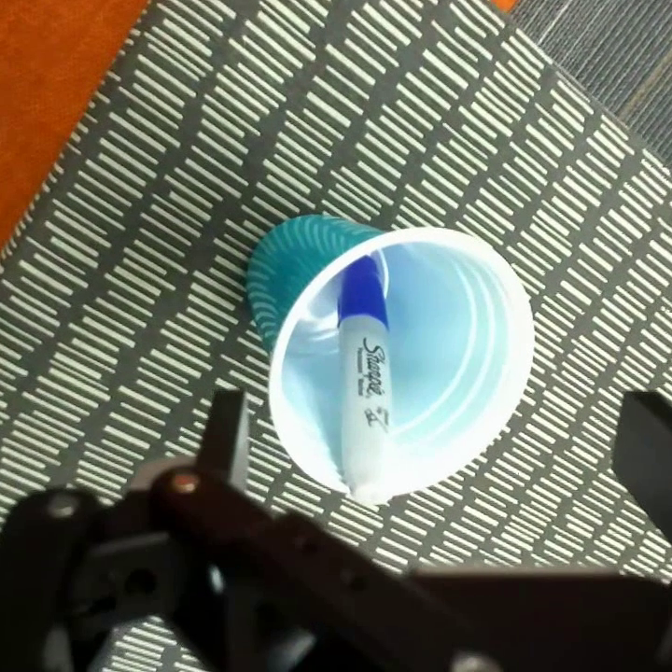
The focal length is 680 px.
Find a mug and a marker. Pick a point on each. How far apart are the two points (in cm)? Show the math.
Mug: at (440, 342), depth ≈ 27.1 cm
Marker: at (366, 384), depth ≈ 25.3 cm
Gap in the image plane ≈ 3.5 cm
Depth gap = 27.1 − 25.3 = 1.8 cm
Distance = √(gap in the image plane² + depth gap²) = √(3.5² + 1.8²) = 3.9 cm
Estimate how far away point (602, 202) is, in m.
0.36
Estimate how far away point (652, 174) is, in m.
0.37
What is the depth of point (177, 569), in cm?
11.5
